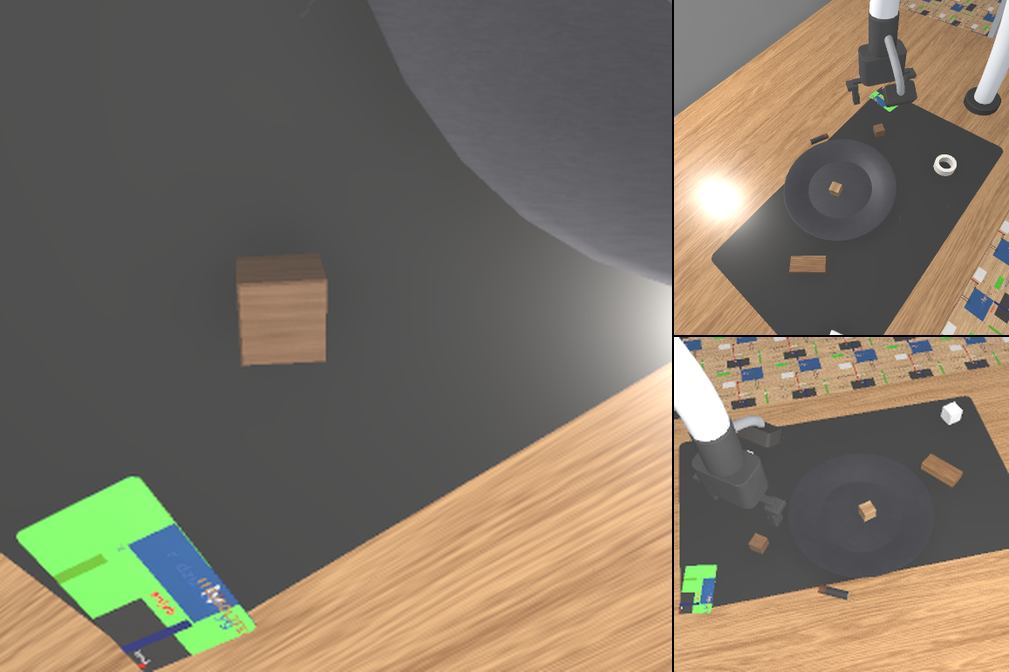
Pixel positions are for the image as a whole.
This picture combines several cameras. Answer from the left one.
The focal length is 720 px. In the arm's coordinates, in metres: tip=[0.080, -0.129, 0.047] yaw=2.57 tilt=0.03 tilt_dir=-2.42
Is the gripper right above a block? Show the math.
Block: at (282, 308)
Where the gripper would land: (288, 324)
Offset right in the image ≈ -0.001 m
Offset up in the image ≈ 0.004 m
Image right, in the arm's axes = (cos(yaw), sin(yaw)) = (cos(2.57), sin(2.57)) = (-0.841, 0.541)
Image up, in the arm's axes = (-sin(yaw), cos(yaw)) = (-0.541, -0.841)
Move = offset right × image right + offset up × image up = -0.001 × (-0.841, 0.541) + 0.004 × (-0.541, -0.841) = (-0.001, -0.004) m
Goal = tip + move = (0.080, -0.129) + (-0.001, -0.004) = (0.079, -0.133) m
Distance to move = √((-0.001)² + (-0.004)²) = 0.004 m
Lined up (within 0.02 m)? 0.004 < 0.02, so yes
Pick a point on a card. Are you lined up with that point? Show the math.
Card: at (137, 575)
Where the gripper would land: (288, 324)
Offset right in the image ≈ -0.055 m
Offset up in the image ≈ -0.110 m
Image right, in the arm's axes = (cos(yaw), sin(yaw)) = (cos(2.57), sin(2.57)) = (-0.841, 0.541)
Image up, in the arm's axes = (-sin(yaw), cos(yaw)) = (-0.541, -0.841)
Move = offset right × image right + offset up × image up = -0.055 × (-0.841, 0.541) + (-0.110) × (-0.541, -0.841) = (0.106, 0.063) m
Goal = tip + move = (0.080, -0.129) + (0.106, 0.063) = (0.186, -0.066) m
Distance to move = √(0.106² + 0.063²) = 0.123 m
Lined up (within 0.02 m)? 0.123 ≥ 0.02, so no
